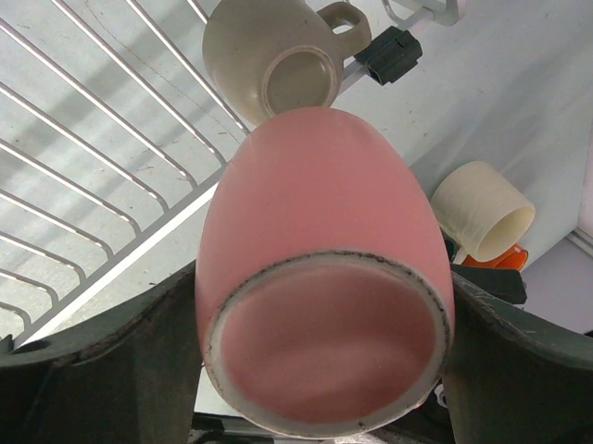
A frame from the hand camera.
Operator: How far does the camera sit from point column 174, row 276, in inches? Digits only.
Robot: 4.9
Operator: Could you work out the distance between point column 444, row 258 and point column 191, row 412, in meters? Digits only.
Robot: 0.085
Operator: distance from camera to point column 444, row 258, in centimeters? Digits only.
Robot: 9.7
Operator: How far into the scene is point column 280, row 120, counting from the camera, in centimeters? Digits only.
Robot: 12.8
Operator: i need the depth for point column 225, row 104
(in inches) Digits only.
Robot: 11.4
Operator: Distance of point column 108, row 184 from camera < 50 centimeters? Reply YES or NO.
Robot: YES
